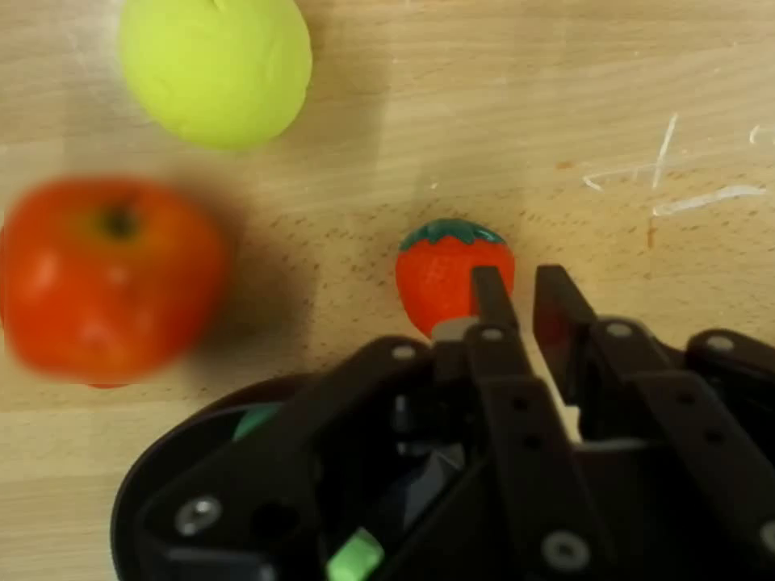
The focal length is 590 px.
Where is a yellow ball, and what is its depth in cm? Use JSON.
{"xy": [215, 53], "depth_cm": 17.8}
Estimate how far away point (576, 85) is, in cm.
21.9
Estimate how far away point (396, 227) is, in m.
0.245
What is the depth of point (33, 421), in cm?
30.4
